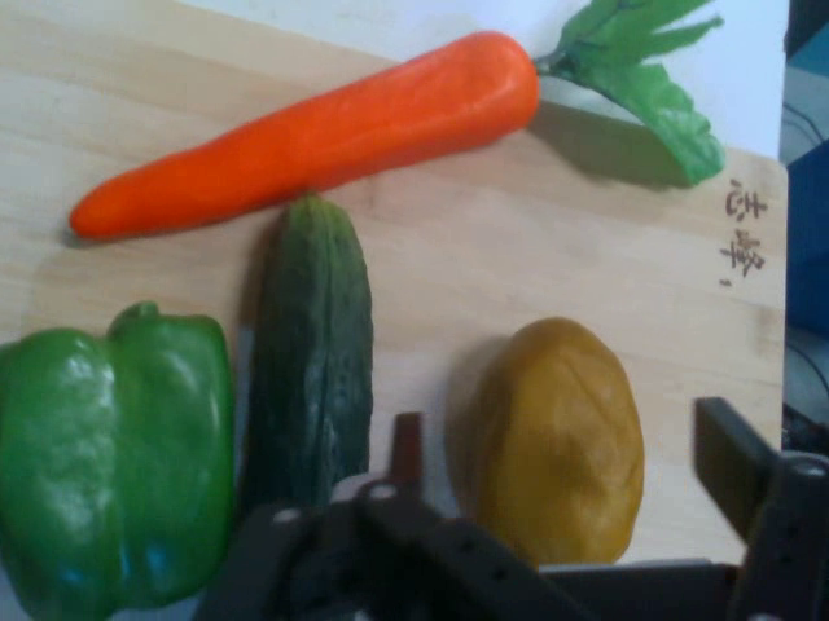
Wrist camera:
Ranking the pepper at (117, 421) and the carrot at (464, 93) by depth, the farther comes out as the carrot.
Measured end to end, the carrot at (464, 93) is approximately 16.6cm.
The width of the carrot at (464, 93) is 3.0cm.
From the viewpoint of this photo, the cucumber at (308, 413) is 23.8cm away.
